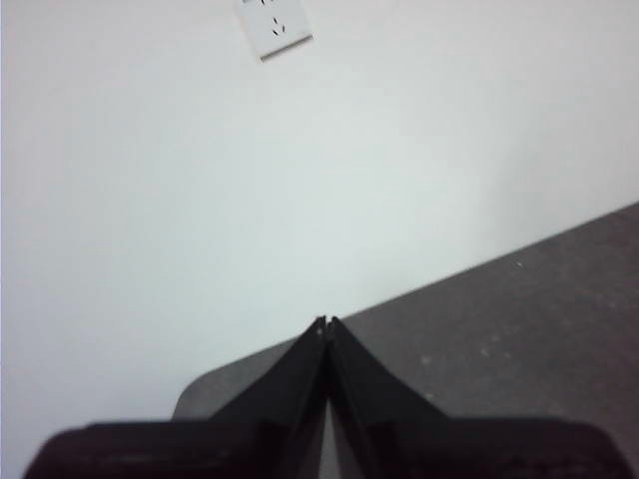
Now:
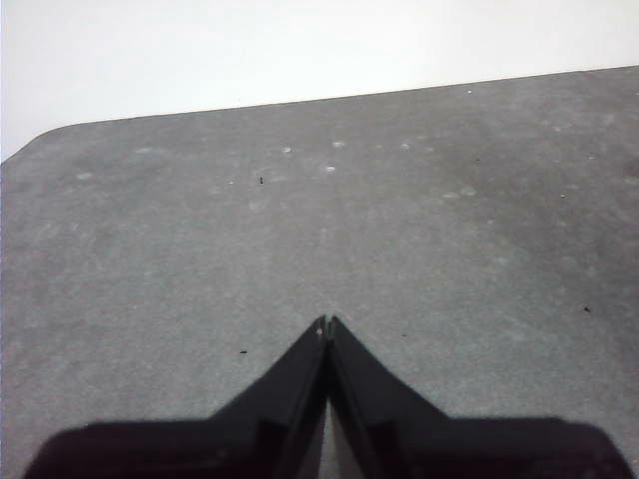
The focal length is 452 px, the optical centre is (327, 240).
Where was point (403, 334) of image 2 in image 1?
out of view
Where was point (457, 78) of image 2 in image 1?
[499, 250]
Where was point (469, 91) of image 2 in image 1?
[514, 264]
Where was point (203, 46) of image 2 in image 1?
[288, 292]
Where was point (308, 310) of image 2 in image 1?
out of view
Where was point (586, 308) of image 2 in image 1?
out of view
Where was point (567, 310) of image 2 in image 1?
out of view
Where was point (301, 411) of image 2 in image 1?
on the gripper
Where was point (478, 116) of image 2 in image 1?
[531, 298]
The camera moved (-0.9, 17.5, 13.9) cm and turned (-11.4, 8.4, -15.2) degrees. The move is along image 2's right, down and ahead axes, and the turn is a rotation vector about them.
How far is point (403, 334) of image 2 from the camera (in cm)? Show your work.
Same point in image 1: out of view, so can't triangulate
Depth ≈ 28.2 cm
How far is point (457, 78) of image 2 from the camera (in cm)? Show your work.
Same point in image 1: (499, 250)
Lens distortion: small
Without the rotation = (499, 250) rotated by (11.4, -8.4, 15.2) degrees = (431, 197)
Disparity in y = 197 - 78 = 119 px
Pixels from centre = 197 - 240 = -43 px
Depth = (focal length × move down - pixels from centre × move ahead) / disparity = (452 × 17.5 - (-43) × 13.9) / 119 = (7910 - (-597.7)) / 119 = 8507.7 / 119 = 71.5 cm
